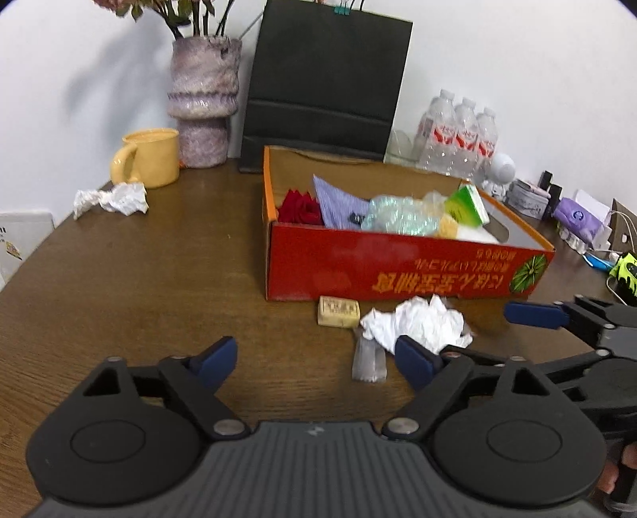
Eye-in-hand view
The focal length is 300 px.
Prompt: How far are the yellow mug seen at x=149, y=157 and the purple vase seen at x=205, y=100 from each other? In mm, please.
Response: 138

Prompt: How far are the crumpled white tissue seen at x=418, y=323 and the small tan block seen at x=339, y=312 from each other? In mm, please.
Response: 62

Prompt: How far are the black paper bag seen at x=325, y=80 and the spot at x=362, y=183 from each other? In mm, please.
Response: 196

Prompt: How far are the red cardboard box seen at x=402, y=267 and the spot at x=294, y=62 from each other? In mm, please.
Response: 393

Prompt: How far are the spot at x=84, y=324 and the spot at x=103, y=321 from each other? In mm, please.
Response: 18

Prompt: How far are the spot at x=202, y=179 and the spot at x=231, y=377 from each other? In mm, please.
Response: 372

